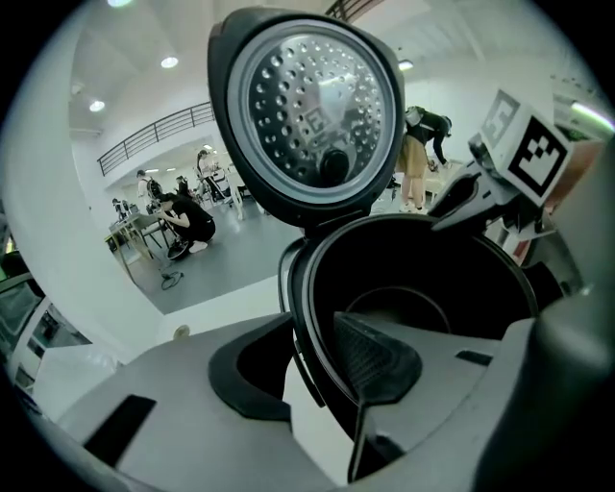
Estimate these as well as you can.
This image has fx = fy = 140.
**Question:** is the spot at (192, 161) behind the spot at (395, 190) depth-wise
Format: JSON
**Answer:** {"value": true}

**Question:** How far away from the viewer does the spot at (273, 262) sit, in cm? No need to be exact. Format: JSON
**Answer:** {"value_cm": 137}

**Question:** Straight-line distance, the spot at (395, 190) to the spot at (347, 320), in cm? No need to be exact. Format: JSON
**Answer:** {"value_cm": 332}

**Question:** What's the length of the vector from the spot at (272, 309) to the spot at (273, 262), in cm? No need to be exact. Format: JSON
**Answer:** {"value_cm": 108}

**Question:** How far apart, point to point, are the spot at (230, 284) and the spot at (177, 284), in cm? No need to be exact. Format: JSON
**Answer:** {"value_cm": 65}

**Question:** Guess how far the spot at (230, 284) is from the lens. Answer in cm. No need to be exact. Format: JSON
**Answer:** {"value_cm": 115}

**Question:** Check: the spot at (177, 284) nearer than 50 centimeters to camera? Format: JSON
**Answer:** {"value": false}

